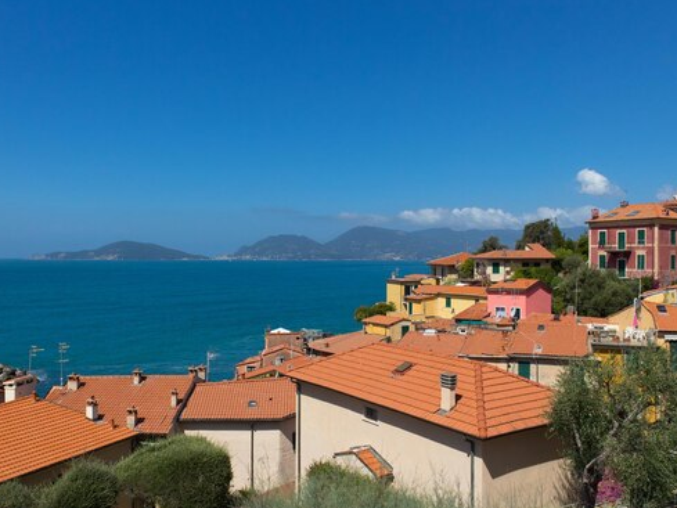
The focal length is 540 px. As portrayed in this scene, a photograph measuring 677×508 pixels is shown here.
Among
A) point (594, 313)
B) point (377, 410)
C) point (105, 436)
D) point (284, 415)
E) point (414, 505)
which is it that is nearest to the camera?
point (414, 505)

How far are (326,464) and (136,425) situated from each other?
37.2 ft

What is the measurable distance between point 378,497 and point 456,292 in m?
45.1

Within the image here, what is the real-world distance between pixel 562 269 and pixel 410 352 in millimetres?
42959

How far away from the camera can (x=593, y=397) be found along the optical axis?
497 inches

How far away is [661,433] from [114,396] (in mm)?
22662

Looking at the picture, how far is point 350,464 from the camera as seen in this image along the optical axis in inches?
584

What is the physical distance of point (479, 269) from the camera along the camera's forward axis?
62.4 m

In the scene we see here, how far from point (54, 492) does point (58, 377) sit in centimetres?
5462

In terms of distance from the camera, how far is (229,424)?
23.2m

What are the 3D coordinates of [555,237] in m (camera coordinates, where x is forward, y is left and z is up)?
(68.51, -27.90, 2.10)

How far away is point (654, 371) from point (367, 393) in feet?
24.3

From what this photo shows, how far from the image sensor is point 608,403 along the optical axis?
41.8ft

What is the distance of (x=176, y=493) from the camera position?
15061 millimetres

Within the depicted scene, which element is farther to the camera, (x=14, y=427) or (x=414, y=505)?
(x=14, y=427)

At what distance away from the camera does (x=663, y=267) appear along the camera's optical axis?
4525 cm

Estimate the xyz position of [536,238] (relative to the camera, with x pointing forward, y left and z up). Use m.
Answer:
(69.74, -25.86, 1.96)

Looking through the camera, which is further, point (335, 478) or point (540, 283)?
point (540, 283)

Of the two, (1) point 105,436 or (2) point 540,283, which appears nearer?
(1) point 105,436

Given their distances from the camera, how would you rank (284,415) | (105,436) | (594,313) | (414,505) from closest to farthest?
(414,505)
(105,436)
(284,415)
(594,313)

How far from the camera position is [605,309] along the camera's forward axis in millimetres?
39714

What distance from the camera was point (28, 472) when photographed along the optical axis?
15.4 metres

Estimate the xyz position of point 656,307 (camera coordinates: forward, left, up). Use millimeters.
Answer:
(24127, -14487, -2465)
